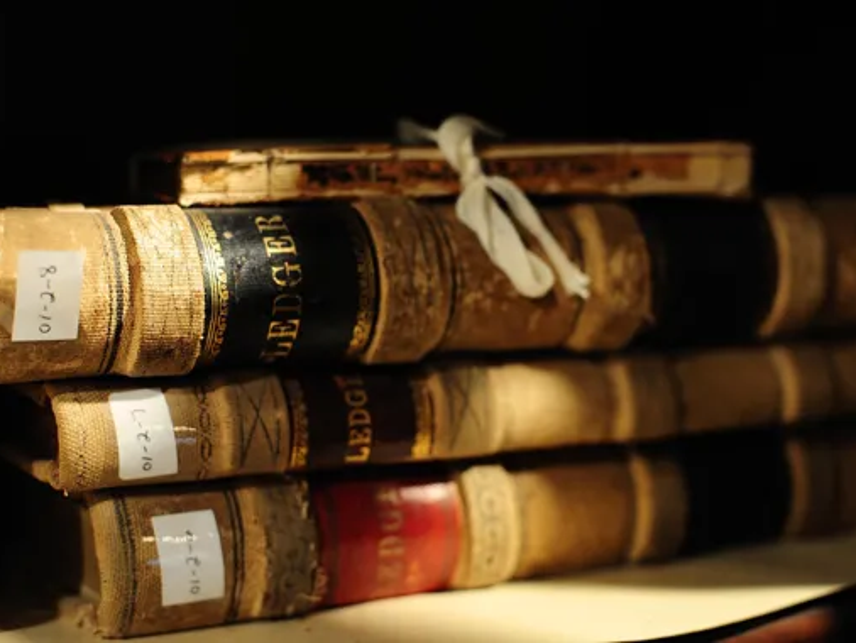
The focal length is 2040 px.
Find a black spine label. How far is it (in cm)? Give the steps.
Pixel: (285, 283)
Edge pixels: (205, 280), (376, 288)
Span in the image = √((376 - 205)² + (288 - 280)²) = 171 px
Real span ≈ 7.3 cm
Distance = focal length · real span / span in the image = 2040 · 7.3 / 171 = 87.1 cm
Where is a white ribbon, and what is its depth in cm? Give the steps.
Pixel: (496, 215)
Edge pixels: (405, 119), (582, 298)
Span in the image = √((582 - 405)² + (298 - 119)²) = 252 px
Real span ≈ 11.4 cm
Distance = focal length · real span / span in the image = 2040 · 11.4 / 252 = 92.3 cm
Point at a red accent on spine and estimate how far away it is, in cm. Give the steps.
Pixel: (388, 538)
Edge pixels: (320, 554), (462, 520)
Span in the image = √((462 - 320)² + (554 - 520)²) = 146 px
Real span ≈ 6.4 cm
Distance = focal length · real span / span in the image = 2040 · 6.4 / 146 = 89.4 cm
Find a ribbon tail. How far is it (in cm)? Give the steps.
Pixel: (542, 236)
Edge pixels: (496, 176), (587, 298)
Span in the image = √((587 - 496)² + (298 - 176)²) = 152 px
Real span ≈ 6.9 cm
Distance = focal length · real span / span in the image = 2040 · 6.9 / 152 = 92.6 cm
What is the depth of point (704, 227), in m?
0.969
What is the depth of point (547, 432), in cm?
93.4
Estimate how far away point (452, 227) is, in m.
0.915
